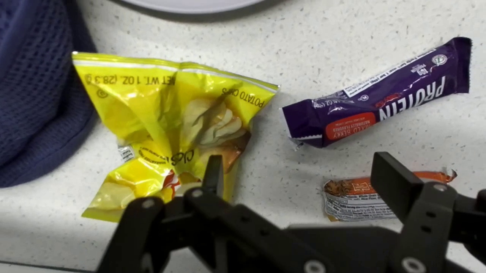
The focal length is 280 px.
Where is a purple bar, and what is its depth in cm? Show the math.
Pixel: (379, 102)
Endpoints: (289, 134), (470, 61)
Apparent size = sqrt((470 - 289)^2 + (134 - 61)^2) = 195 px
Real size ≈ 14.5 cm
Depth = focal length * real size / apparent size = 280 * 14.5 / 195 = 20.8 cm
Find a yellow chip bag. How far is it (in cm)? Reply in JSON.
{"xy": [159, 109], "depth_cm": 17.8}
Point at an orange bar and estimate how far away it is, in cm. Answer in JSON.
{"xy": [352, 200], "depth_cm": 25.1}
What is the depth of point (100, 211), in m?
0.203
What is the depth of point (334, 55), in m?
0.216
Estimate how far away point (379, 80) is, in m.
0.215
